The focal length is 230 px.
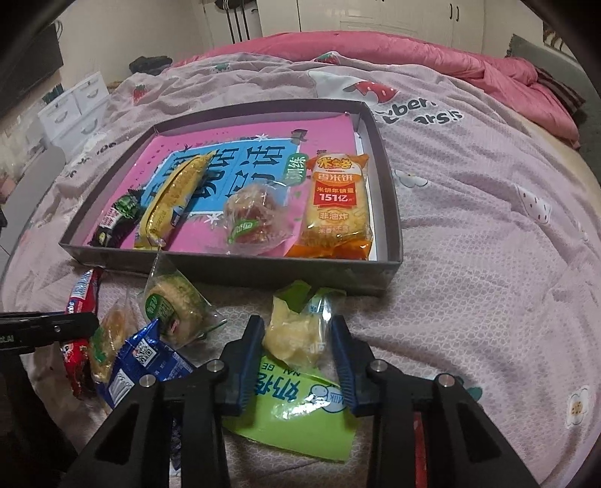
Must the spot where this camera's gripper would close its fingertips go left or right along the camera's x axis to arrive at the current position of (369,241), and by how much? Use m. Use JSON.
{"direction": "right", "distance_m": 0.036}

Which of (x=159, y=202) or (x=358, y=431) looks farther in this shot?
(x=159, y=202)

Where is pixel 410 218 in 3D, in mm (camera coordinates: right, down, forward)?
(81, -32, 151)

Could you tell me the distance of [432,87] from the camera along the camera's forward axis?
292 mm

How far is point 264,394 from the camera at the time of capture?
3.60 inches

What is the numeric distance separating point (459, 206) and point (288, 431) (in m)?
0.193

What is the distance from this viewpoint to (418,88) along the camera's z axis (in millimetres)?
285

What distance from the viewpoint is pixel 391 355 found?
0.104m

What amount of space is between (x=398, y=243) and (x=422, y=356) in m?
0.060

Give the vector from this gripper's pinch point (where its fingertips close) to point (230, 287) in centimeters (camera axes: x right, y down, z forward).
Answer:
(-4.2, -2.1, 0.7)

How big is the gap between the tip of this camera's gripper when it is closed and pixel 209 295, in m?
0.059

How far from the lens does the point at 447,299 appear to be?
11.0cm

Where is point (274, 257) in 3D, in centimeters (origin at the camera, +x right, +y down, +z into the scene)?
(-1.1, -0.2, 10.7)

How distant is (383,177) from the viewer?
0.145 metres

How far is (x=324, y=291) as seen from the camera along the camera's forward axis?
0.122 metres

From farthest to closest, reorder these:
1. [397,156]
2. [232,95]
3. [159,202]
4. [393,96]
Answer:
[232,95]
[393,96]
[397,156]
[159,202]

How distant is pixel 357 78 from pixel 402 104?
3.47 inches

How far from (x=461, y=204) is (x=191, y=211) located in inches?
8.78

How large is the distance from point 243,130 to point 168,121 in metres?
0.131

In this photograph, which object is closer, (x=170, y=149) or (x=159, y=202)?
(x=159, y=202)

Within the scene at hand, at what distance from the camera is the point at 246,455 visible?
8.3 cm

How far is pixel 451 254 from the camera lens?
12.7cm

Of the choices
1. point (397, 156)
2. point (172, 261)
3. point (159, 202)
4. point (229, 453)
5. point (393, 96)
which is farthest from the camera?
point (393, 96)

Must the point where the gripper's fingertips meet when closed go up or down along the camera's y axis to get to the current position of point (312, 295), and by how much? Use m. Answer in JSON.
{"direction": "up", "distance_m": 0.019}

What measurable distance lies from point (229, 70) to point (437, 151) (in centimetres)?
50.4

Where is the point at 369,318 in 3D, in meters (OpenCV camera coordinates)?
(0.038, 0.030, 0.117)
